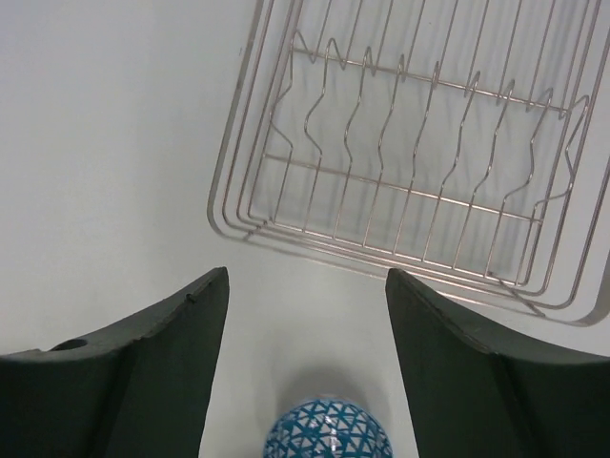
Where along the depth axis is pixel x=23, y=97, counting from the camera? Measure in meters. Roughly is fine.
Pixel x=23, y=97 sits 0.40 m from the camera.
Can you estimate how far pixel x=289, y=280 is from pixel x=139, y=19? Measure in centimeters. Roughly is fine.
Going straight from pixel x=139, y=19 to pixel x=289, y=280 covers 32 cm.
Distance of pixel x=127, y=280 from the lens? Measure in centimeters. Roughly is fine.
The camera is separated from pixel x=127, y=280 by 39 cm.
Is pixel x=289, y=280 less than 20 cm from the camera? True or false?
False.
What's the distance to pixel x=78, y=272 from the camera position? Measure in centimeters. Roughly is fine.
Along the camera's viewing axis, pixel x=78, y=272 is 39 cm out.
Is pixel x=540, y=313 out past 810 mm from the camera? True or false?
False.
